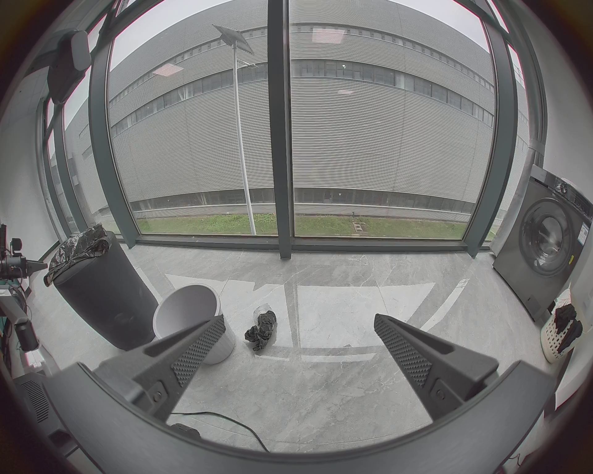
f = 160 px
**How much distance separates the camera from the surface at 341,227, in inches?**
38.7 in, roughly.

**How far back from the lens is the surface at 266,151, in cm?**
Depth: 76.6 cm.

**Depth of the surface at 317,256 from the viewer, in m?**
That's 0.954 m.

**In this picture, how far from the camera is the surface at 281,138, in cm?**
Roughly 60.5 cm.

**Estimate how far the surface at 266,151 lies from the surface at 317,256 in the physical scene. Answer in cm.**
That's roughly 65.9 cm.

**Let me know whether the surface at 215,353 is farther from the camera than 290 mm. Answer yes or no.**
yes

